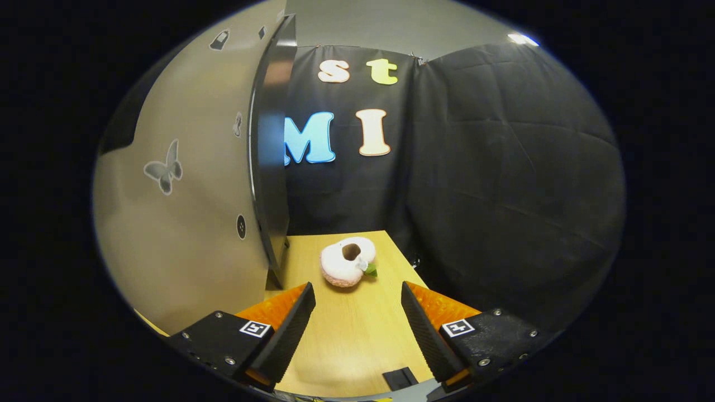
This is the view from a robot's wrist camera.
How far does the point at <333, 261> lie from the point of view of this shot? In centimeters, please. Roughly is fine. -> 48
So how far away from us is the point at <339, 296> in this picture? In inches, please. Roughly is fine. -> 17
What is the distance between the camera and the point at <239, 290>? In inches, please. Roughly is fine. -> 7
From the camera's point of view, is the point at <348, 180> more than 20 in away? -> Yes.
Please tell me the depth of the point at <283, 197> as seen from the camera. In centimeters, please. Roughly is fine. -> 57
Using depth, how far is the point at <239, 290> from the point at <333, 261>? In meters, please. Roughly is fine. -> 0.31
